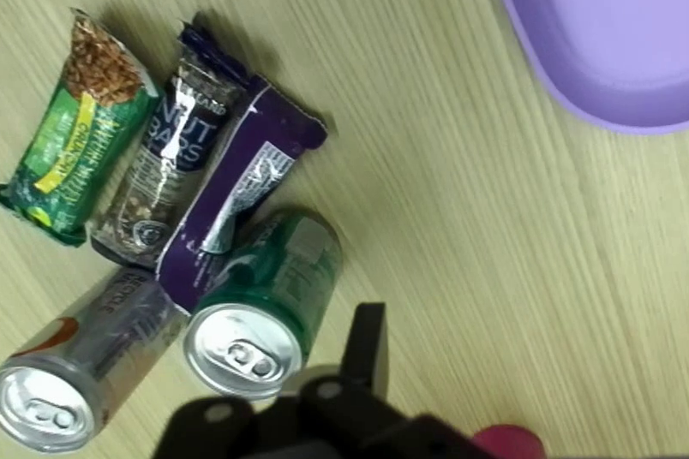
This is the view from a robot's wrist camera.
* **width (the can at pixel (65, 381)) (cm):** 5.3
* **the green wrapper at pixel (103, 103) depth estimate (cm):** 31.3
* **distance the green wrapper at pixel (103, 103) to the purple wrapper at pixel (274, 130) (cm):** 8.4
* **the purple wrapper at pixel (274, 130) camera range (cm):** 32.3
